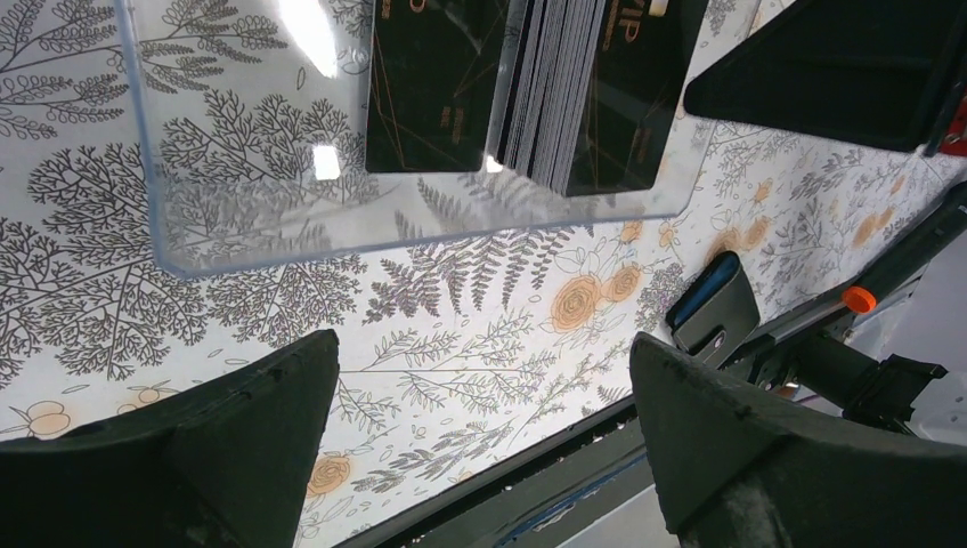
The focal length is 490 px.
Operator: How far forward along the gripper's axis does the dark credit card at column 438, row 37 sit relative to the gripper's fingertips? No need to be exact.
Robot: 10 cm
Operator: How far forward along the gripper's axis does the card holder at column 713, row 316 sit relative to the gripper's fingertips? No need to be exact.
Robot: 14 cm
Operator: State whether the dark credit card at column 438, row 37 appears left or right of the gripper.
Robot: left
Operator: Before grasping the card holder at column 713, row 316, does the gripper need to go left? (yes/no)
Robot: no
